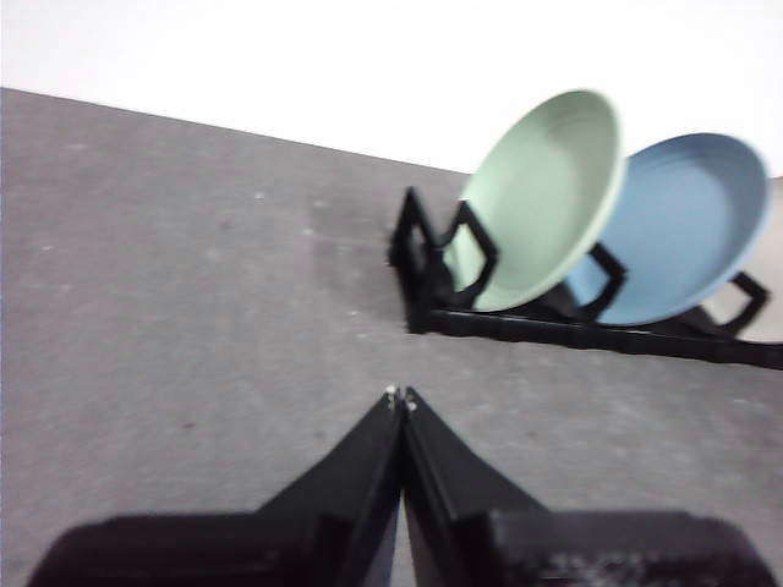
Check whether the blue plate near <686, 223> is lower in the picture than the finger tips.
No.

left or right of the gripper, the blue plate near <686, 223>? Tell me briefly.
From what I can see, right.

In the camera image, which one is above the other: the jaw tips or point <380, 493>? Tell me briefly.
In the camera image, the jaw tips are above point <380, 493>.

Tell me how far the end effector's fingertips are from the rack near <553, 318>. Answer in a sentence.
The fingertips are 377 mm from the rack near <553, 318>.

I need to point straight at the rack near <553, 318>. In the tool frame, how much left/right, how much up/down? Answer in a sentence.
The alignment correction needed for the rack near <553, 318> in the end effector's frame is 134 mm to the right and 118 mm down.

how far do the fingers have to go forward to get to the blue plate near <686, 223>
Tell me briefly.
About 367 mm along the axis.

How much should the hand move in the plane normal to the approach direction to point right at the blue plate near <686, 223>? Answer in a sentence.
In the gripper's own frame, pointing the fingers straight at the blue plate near <686, 223> calls for a shift of 252 mm to the right and 41 mm down.

